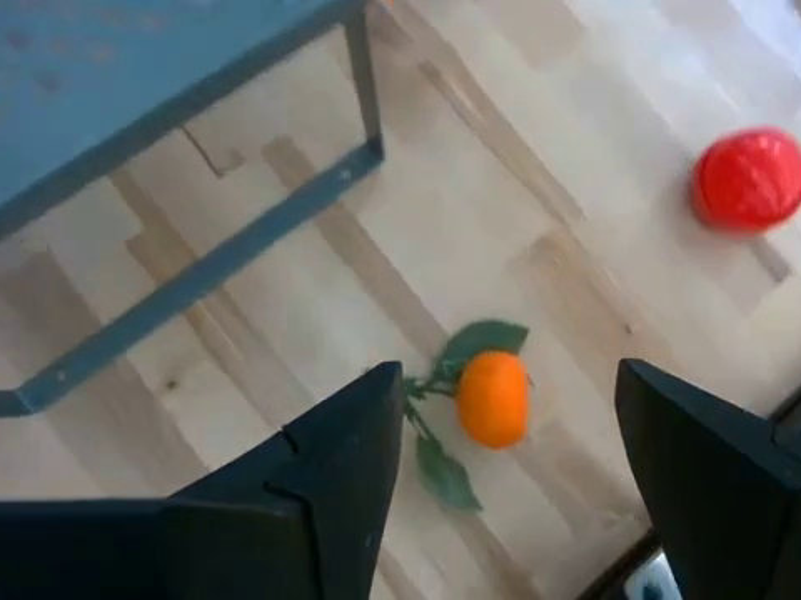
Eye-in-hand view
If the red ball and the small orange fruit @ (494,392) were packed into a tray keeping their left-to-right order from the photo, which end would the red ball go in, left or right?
Right.
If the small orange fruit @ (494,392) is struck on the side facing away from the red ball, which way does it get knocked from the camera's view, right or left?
Right.
